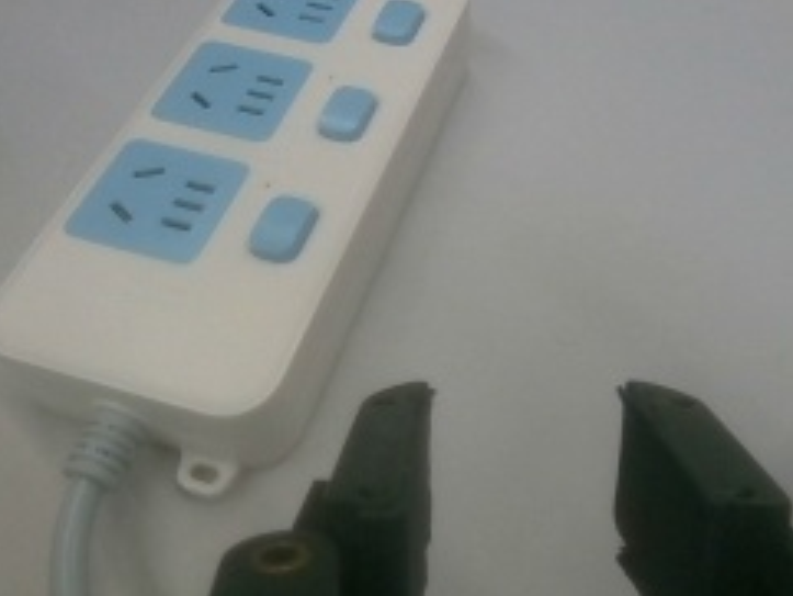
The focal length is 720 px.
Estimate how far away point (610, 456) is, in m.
0.178
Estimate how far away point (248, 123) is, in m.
0.189
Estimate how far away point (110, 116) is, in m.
0.230
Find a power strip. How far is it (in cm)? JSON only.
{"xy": [169, 311], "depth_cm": 15.9}
